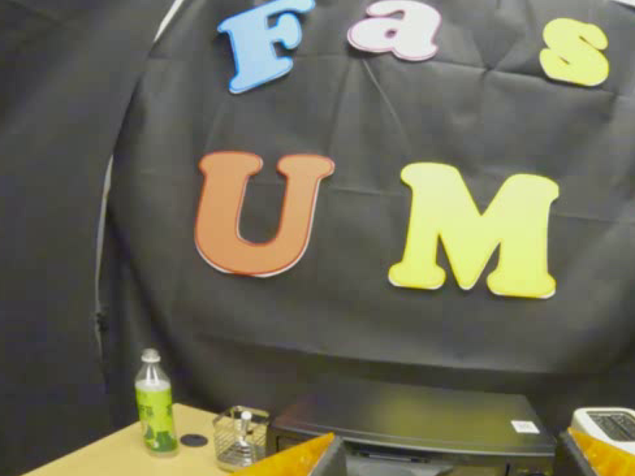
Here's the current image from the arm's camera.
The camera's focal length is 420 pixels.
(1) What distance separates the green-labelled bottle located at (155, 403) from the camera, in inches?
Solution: 22 inches
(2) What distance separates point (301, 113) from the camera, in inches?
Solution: 35 inches
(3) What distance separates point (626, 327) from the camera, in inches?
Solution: 25 inches
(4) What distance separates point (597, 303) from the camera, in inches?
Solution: 26 inches
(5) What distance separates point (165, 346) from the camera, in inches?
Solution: 33 inches
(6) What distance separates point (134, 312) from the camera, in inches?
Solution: 35 inches
